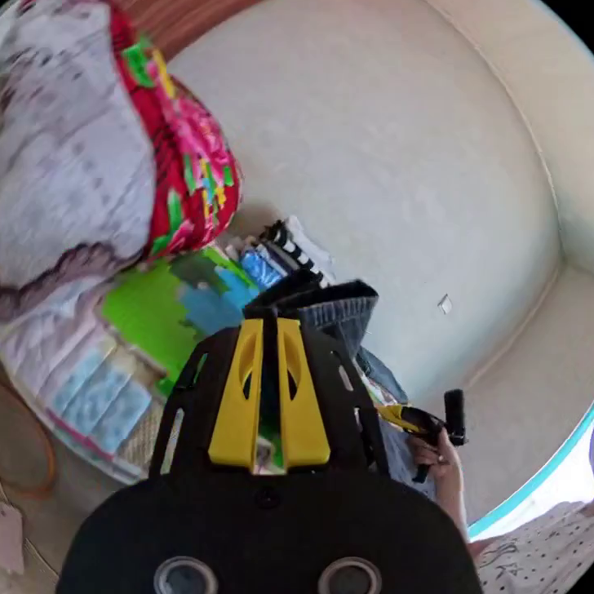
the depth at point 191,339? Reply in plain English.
In camera coordinates, point 191,339 has a depth of 14.1 inches.
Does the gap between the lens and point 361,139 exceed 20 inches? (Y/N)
Y
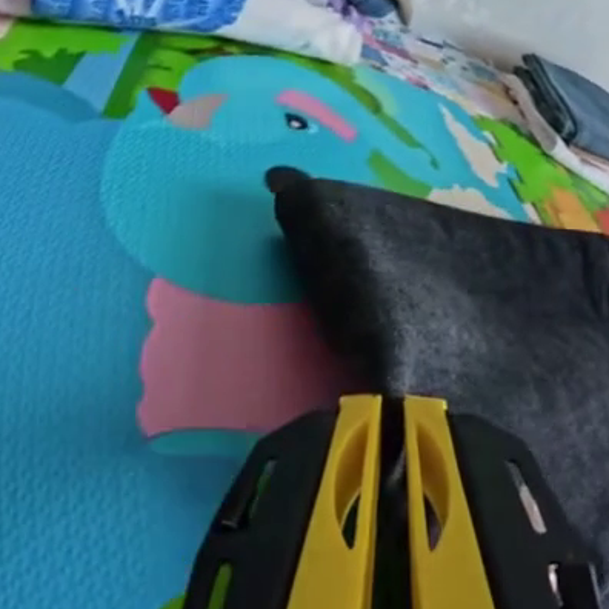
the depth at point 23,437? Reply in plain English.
In camera coordinates, point 23,437 has a depth of 8.9 inches.
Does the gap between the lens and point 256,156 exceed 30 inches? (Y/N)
N
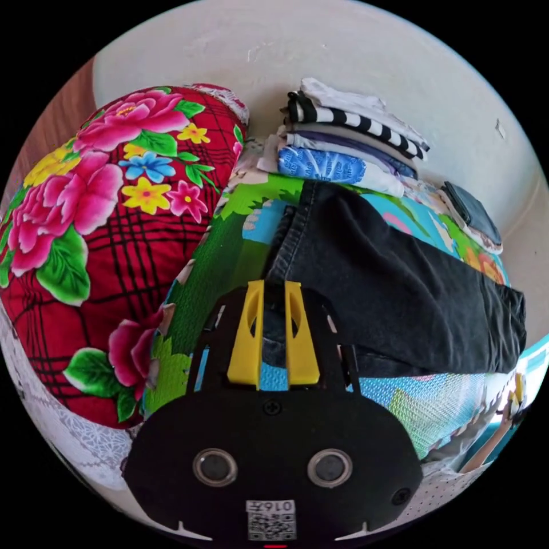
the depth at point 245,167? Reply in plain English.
In camera coordinates, point 245,167 has a depth of 19.7 inches.
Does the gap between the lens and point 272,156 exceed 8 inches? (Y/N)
Y
